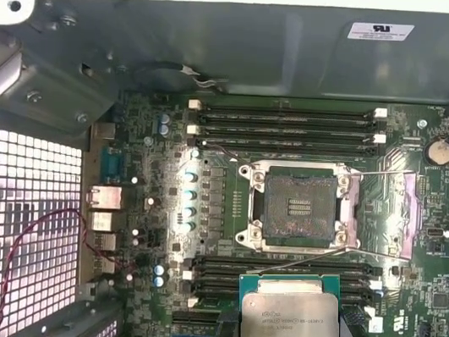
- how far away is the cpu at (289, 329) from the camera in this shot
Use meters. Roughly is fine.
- 0.14 meters
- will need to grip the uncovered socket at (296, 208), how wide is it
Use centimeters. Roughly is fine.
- 9 centimeters
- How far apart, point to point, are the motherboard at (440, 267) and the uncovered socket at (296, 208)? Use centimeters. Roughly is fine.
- 13 centimeters
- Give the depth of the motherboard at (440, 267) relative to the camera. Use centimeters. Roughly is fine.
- 28 centimeters
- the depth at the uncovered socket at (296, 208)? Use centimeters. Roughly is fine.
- 28 centimeters
